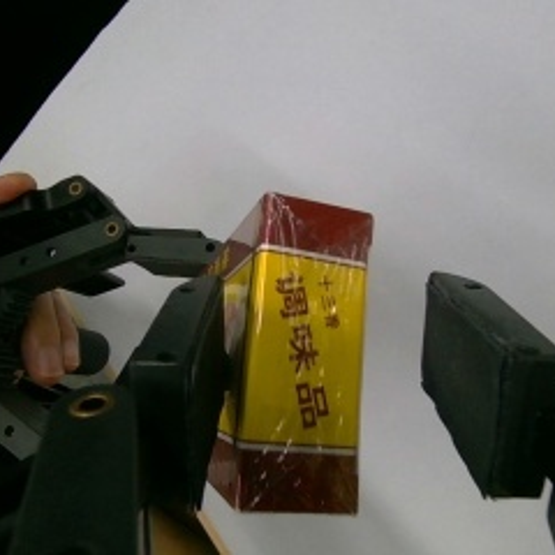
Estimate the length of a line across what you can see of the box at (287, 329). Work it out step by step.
True size ≈ 6.6 cm
Endpoints: (278, 509), (294, 197)
Size in the image = √((294 − 278)² + (509 − 197)²) = 312 px
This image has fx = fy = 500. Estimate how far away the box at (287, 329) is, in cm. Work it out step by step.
Distance from the camera = focal length × true size / size in the image = 500 × 6.6 / 312 = 10.6 cm
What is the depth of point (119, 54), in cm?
45.4
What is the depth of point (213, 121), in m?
0.378
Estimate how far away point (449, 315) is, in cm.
8.9
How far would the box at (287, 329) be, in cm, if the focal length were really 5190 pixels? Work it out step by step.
Distance from the camera = focal length × true size / size in the image = 5190 × 6.6 / 312 = 109.8 cm
